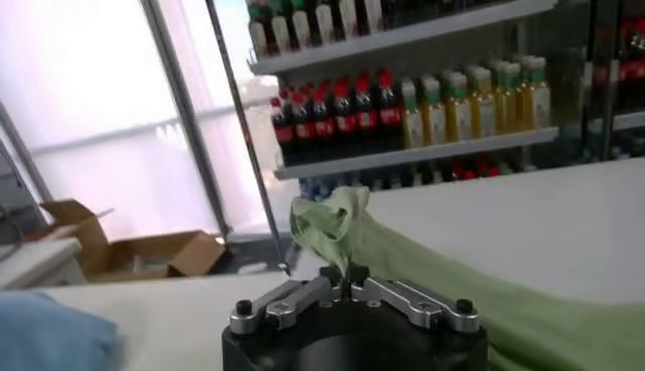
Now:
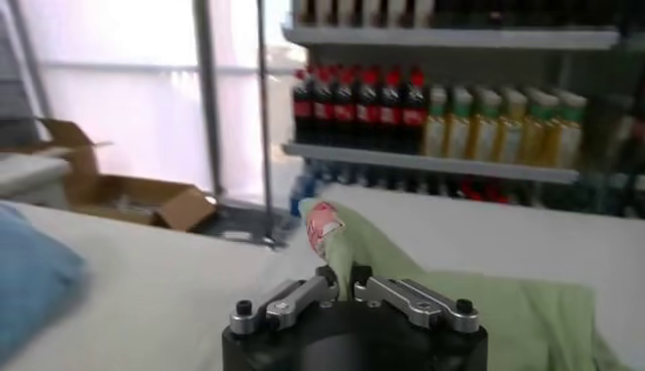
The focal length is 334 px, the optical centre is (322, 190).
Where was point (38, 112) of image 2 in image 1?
[38, 198]
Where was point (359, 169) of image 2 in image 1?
[353, 177]
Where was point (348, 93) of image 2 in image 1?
[323, 108]
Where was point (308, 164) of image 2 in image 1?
[304, 184]
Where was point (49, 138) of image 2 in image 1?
[54, 220]
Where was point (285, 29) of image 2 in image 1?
[251, 64]
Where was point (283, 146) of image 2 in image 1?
[276, 173]
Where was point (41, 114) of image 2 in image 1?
[41, 199]
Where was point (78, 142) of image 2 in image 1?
[81, 217]
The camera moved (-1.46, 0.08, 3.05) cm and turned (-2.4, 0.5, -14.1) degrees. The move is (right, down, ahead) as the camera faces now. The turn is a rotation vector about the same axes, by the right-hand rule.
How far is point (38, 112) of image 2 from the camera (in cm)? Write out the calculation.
Same point in image 1: (38, 198)
Lens distortion: small
Without the rotation = (38, 198) rotated by (2.4, -0.5, 14.1) degrees = (40, 114)
Disparity in x = 40 - 38 = 2 px, too small to triangulate
Depth by eye ≈ 215.6 cm
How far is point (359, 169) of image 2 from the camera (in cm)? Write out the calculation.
Same point in image 1: (353, 177)
Lens distortion: small
Without the rotation = (353, 177) rotated by (2.4, -0.5, 14.1) degrees = (354, 171)
Disparity in x = 354 - 359 = -5 px, too small to triangulate
Depth by eye ≈ 126.1 cm
